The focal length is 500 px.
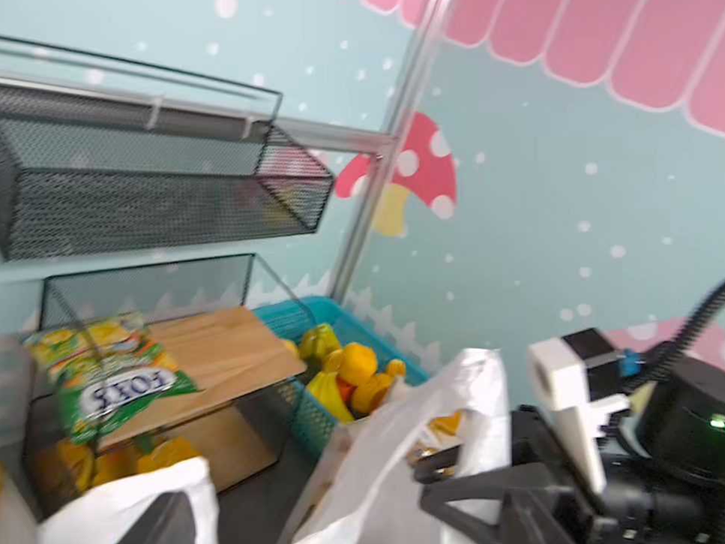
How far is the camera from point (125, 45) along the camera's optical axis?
0.550 m

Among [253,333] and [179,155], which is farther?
[253,333]

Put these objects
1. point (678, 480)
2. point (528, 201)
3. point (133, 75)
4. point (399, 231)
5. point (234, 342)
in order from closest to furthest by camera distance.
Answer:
point (678, 480) → point (133, 75) → point (234, 342) → point (528, 201) → point (399, 231)

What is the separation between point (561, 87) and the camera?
770mm

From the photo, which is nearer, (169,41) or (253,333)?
(169,41)

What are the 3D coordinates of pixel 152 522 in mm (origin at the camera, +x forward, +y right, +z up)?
(84, -34, -38)

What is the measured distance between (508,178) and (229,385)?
0.533 metres

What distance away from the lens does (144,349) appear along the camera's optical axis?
563 mm

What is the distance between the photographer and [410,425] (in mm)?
321

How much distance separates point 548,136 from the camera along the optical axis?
790mm

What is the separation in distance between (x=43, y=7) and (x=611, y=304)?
795mm

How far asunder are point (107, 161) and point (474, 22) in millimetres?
628

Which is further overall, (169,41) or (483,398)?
(169,41)

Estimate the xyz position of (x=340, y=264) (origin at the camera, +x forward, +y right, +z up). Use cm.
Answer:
(105.3, -4.8, 1.9)

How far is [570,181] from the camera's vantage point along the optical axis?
30.54 inches

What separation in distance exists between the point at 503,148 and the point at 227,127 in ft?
1.483

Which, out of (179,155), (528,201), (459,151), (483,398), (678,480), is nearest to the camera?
(483,398)

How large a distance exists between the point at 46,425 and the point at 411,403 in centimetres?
47.2

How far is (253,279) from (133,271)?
0.234m

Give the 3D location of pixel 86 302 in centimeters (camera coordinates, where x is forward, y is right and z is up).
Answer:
(67.1, -37.4, -3.7)

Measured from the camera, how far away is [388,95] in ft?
3.041

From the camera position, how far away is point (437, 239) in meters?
0.929

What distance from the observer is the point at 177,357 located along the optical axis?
0.624m
